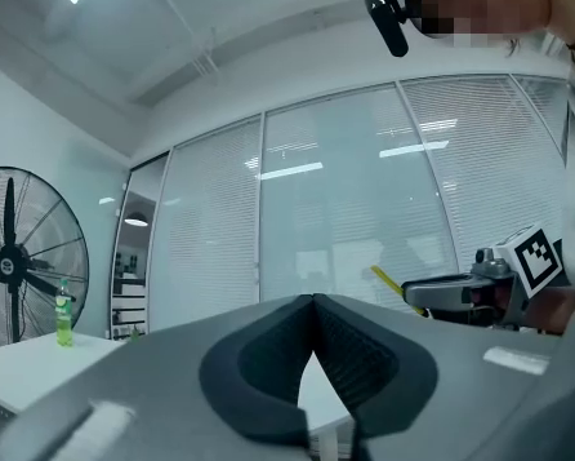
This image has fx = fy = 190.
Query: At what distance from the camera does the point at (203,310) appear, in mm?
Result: 1301 millimetres
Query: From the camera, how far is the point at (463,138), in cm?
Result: 84.1 centimetres
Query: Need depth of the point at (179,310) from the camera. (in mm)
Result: 1387 millimetres
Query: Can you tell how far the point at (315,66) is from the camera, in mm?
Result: 1394 millimetres
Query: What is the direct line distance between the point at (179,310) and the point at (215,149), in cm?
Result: 134.6 centimetres
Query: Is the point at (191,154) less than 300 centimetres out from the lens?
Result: yep
